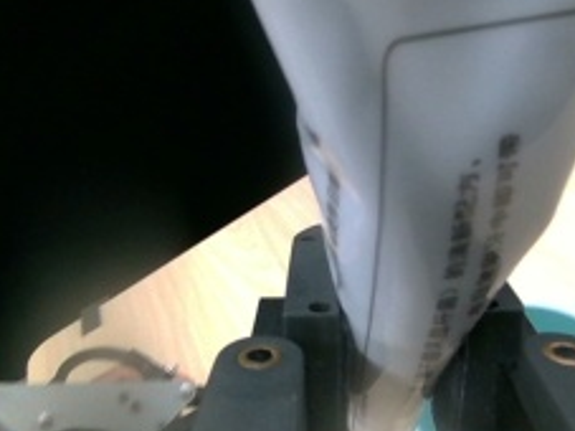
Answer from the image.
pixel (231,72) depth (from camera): 775 mm
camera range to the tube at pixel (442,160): 47 mm
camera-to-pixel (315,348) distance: 79 mm
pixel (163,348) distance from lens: 496 mm
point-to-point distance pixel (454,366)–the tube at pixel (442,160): 46 mm
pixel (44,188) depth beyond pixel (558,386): 684 mm
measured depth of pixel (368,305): 68 mm
